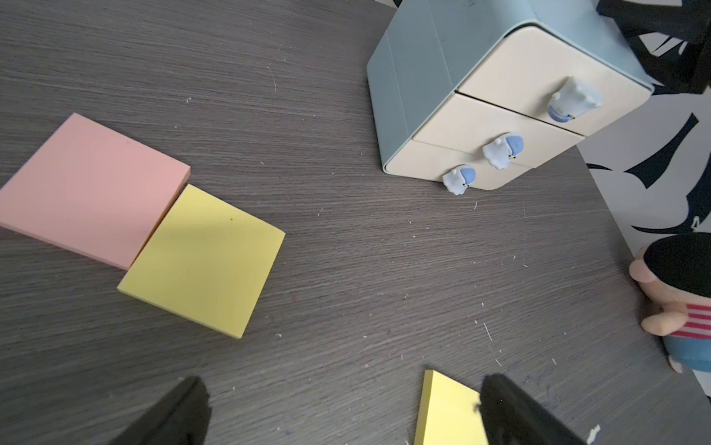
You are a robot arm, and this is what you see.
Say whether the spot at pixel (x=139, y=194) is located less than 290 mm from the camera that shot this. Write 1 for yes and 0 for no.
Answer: 1
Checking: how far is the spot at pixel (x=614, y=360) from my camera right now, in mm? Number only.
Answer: 379
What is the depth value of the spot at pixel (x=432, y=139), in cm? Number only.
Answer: 27.4
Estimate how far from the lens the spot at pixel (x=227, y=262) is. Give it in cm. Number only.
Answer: 19.6
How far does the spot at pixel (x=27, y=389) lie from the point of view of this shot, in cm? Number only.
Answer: 13.6
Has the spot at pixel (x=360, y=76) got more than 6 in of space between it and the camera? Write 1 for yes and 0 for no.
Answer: 1
